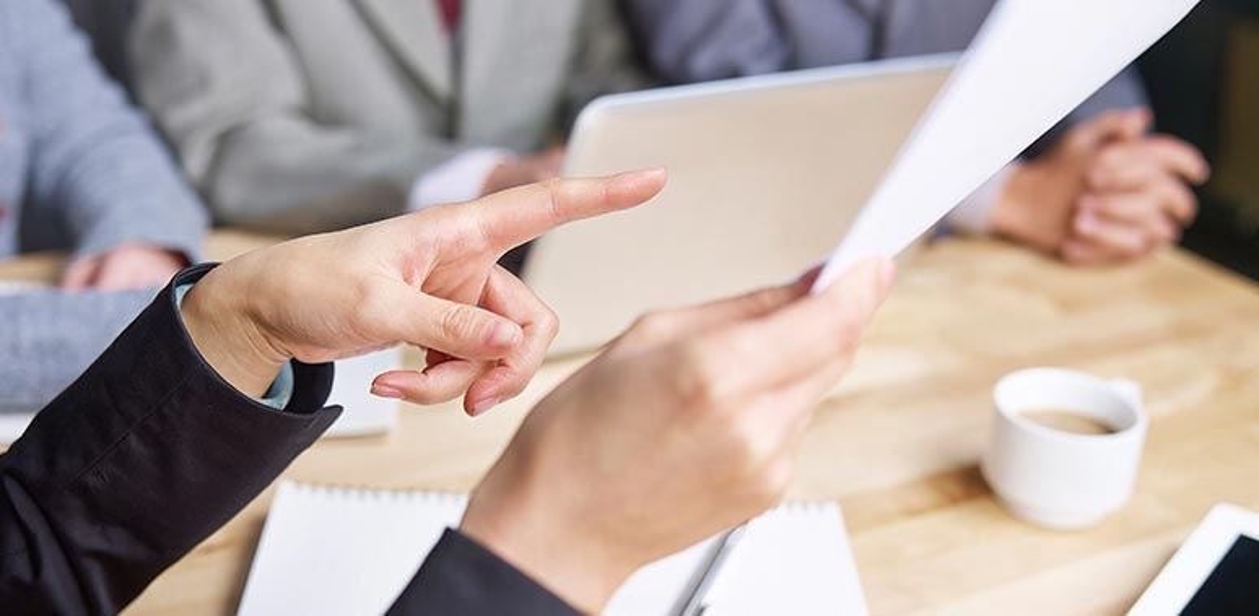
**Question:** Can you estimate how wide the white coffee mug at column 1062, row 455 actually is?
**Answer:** 0.087 m

